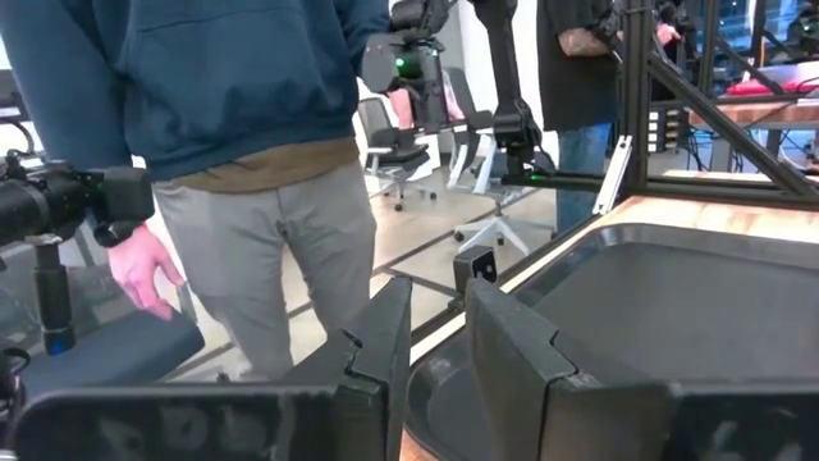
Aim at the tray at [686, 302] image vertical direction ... Down
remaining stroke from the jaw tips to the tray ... 26.0 centimeters
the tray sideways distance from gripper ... Right 26.4 centimeters
